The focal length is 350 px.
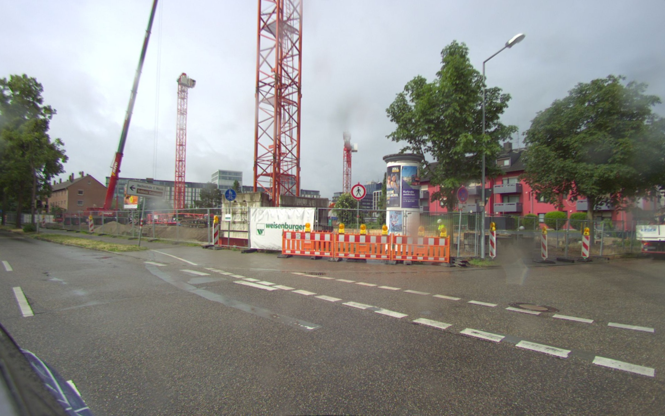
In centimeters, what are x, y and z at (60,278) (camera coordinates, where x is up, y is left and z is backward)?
(-168, 642, -830)

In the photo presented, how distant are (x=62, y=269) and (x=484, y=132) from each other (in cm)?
1624

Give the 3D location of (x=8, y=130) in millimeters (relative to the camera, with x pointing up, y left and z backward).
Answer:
(8105, 34914, -37897)

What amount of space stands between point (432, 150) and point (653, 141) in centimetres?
1172

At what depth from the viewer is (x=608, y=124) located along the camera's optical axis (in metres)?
19.6

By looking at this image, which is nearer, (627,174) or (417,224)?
(417,224)

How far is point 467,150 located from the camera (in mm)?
13530

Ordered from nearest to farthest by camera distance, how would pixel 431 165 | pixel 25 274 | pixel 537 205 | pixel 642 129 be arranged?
1. pixel 25 274
2. pixel 431 165
3. pixel 642 129
4. pixel 537 205

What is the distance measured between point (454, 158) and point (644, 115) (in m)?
15.4

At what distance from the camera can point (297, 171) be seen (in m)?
21.3

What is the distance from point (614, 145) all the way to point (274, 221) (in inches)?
730

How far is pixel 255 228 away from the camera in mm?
15095

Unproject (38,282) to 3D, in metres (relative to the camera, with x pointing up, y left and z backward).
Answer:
(-1.66, 6.52, -7.82)

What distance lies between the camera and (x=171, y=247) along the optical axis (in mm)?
18220

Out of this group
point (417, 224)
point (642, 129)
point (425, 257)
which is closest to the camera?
point (425, 257)

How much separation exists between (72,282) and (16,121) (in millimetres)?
42639

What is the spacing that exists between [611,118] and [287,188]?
21046mm

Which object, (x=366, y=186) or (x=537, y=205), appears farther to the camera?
(x=537, y=205)

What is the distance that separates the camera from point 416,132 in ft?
48.7

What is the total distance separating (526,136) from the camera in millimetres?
23162

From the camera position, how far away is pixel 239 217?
19.3 m

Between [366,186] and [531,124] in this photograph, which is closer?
[366,186]

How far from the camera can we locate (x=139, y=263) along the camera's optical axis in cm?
1175
